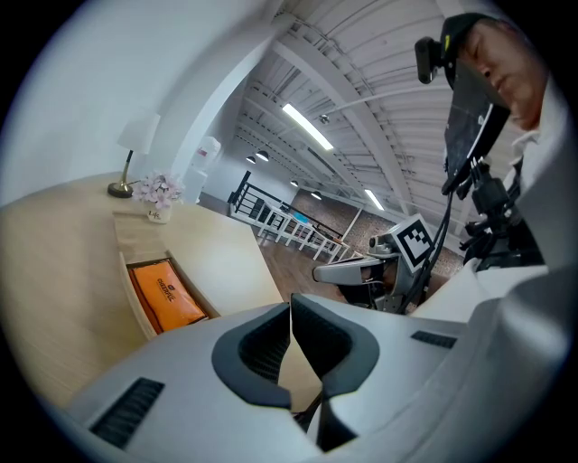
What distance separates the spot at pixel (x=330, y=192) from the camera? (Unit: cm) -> Estimated at 476 cm.
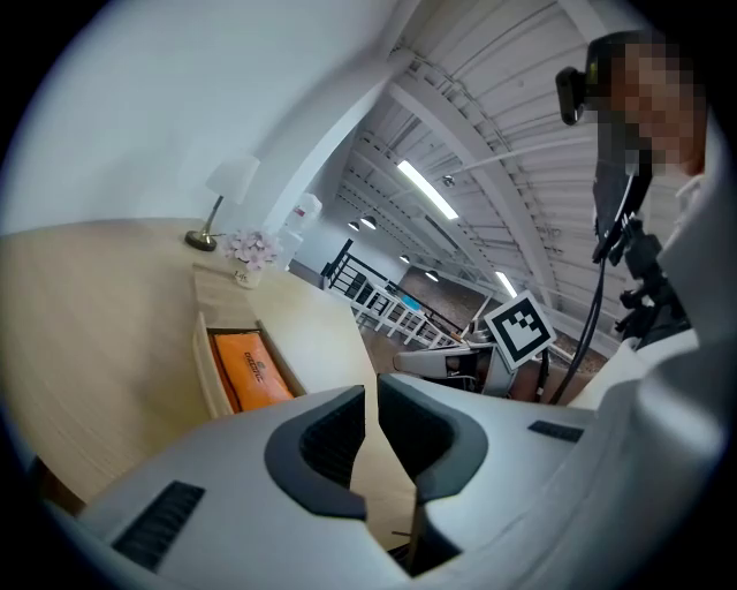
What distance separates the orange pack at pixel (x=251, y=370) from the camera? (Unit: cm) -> Estimated at 20 cm.
